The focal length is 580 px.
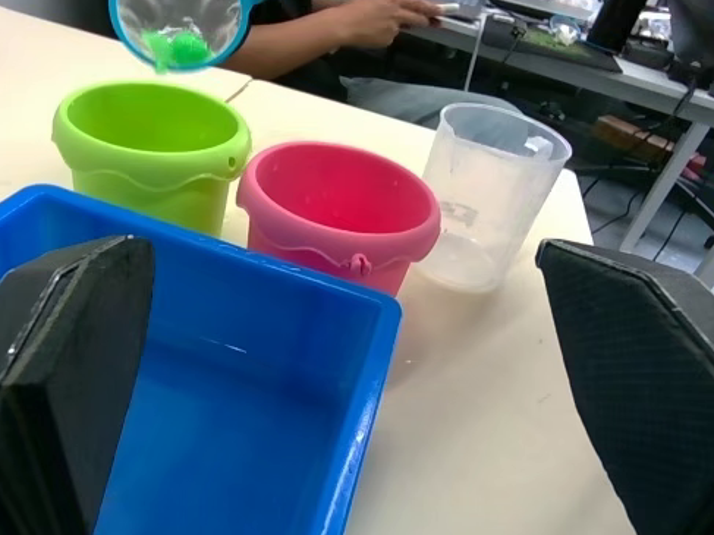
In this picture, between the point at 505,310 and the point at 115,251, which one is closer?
the point at 115,251

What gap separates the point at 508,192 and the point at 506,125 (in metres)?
0.073

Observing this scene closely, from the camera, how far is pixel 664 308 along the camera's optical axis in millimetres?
70

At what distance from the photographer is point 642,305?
0.239 ft

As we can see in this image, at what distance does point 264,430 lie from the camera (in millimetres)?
277

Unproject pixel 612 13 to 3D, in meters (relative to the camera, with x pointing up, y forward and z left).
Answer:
(0.474, 1.122, -0.475)

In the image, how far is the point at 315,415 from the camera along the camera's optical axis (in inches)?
11.51

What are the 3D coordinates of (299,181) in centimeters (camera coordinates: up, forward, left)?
(5.5, 36.9, 3.7)

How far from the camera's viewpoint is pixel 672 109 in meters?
1.077

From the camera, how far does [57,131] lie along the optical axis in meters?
0.320

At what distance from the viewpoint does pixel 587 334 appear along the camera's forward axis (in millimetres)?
87

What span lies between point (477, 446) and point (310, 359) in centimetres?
10.4

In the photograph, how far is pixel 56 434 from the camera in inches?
2.28

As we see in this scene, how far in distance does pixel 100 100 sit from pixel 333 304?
0.712 feet

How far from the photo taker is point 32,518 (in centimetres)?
5.9

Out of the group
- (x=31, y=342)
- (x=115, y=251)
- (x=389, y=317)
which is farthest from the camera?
(x=389, y=317)

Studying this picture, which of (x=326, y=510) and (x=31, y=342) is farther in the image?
(x=326, y=510)

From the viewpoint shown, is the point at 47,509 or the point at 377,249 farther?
the point at 377,249

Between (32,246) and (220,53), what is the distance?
0.467 ft

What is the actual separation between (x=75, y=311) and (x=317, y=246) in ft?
0.754

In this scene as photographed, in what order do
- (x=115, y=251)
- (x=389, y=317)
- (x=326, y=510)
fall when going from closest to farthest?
1. (x=115, y=251)
2. (x=326, y=510)
3. (x=389, y=317)

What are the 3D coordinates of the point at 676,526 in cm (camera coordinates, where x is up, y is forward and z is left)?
(-3.0, 6.8, -3.7)

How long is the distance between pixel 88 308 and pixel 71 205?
246mm
